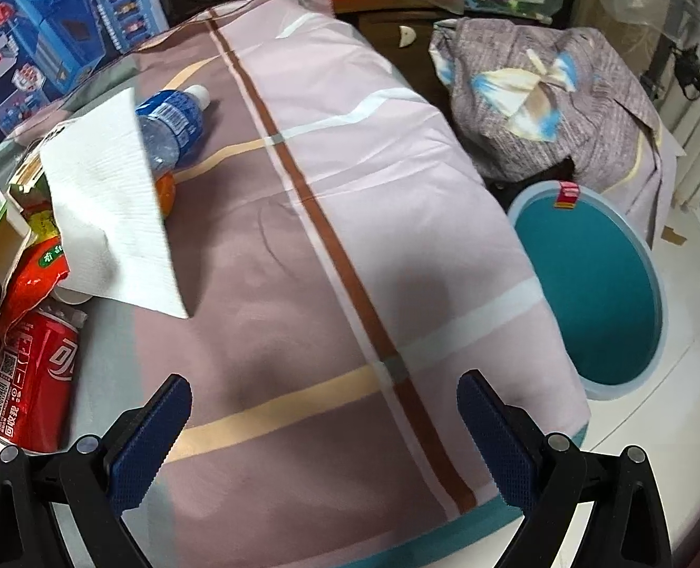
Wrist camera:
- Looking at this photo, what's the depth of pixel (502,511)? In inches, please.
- Roughly 4.9 in.
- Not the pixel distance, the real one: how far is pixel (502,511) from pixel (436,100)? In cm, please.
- 76.3 cm
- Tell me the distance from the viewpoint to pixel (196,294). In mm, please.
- Its depth is about 185 mm.
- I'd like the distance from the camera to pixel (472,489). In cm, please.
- It's 12.3 cm away.
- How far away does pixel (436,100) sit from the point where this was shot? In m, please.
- Close to 0.649 m.
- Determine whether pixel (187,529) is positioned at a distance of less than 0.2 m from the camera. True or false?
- true
